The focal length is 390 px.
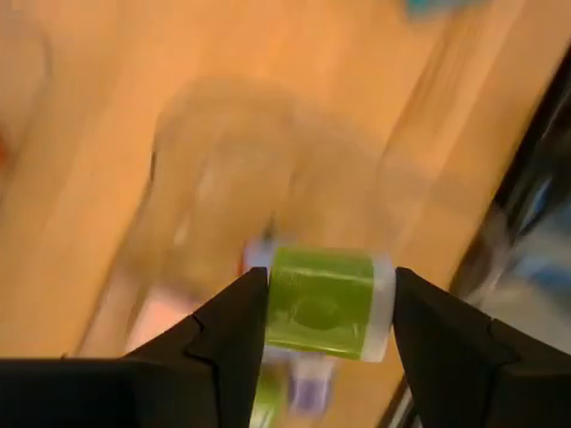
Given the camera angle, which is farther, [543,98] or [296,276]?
[543,98]

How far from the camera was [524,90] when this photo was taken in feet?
0.96

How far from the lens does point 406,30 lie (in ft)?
0.91

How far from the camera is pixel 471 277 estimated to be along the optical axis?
29.5 centimetres

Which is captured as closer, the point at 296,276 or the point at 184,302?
the point at 296,276

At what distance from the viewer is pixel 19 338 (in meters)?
0.26

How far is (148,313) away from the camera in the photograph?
241mm

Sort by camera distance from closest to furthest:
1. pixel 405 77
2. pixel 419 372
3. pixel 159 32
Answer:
pixel 419 372
pixel 159 32
pixel 405 77

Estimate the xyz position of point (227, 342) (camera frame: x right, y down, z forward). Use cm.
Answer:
(-1.0, 2.2, 6.6)

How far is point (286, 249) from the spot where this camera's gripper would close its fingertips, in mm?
16

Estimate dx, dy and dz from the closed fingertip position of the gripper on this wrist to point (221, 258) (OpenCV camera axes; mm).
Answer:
(-57, 11, 164)

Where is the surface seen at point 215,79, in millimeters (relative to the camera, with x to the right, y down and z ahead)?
(-48, -92, 264)

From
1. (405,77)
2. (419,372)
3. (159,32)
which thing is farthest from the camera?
(405,77)

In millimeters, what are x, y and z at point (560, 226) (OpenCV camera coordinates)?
(211, 10, 290)

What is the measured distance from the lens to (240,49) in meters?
0.27

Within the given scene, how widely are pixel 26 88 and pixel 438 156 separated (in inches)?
11.32

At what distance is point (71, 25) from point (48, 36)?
0.054ft

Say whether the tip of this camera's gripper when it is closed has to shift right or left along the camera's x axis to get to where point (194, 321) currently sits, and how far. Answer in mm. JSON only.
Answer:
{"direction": "left", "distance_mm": 29}

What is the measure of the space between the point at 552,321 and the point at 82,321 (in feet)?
1.17

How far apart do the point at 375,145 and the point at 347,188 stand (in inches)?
1.46

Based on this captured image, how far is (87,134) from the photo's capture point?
0.26 m

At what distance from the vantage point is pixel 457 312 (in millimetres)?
77

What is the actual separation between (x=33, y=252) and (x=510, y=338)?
0.28m

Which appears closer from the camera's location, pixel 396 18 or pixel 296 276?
pixel 296 276

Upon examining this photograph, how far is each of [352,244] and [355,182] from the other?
1.79 inches

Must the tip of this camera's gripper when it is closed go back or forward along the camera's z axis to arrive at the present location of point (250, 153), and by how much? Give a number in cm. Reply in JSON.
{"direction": "forward", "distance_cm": 16.1}

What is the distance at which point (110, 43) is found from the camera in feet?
0.84
